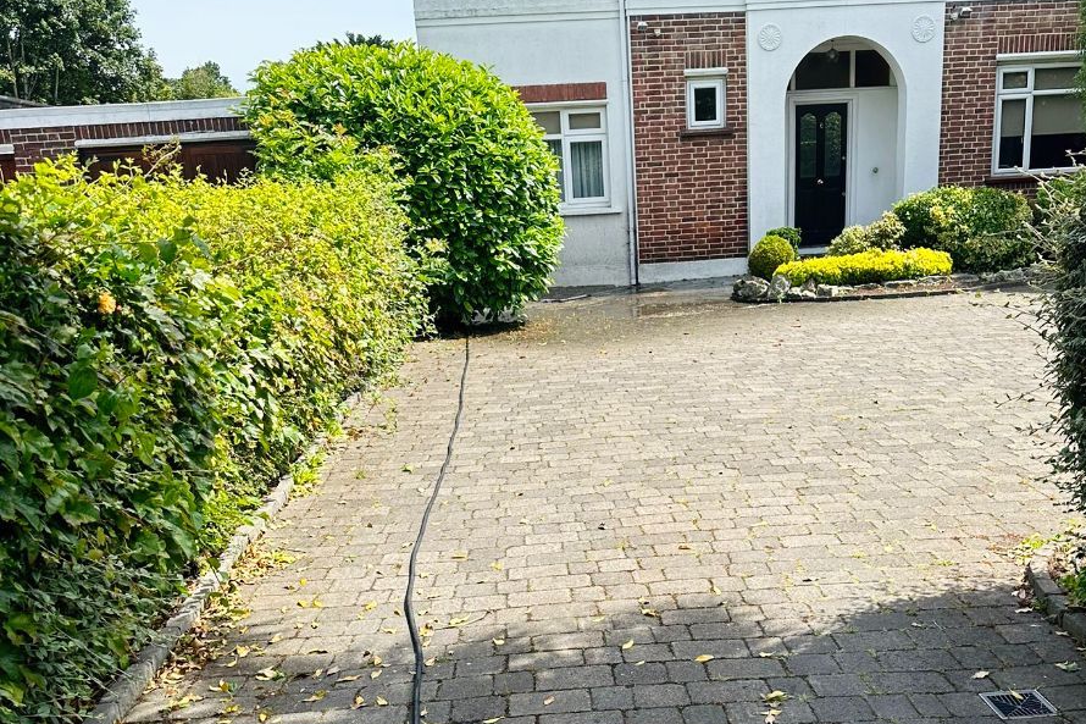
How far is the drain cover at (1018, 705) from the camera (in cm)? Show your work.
Edges: (980, 693), (1056, 713)
Real size ≈ 30.0 cm
Size in the image = sqrt((1056 - 980)^2 + (713 - 693)^2) = 79 px
Focal length ≈ 960 px
Depth = focal length * real size / size in the image = 960 * 30.0 / 79 = 364.6 cm
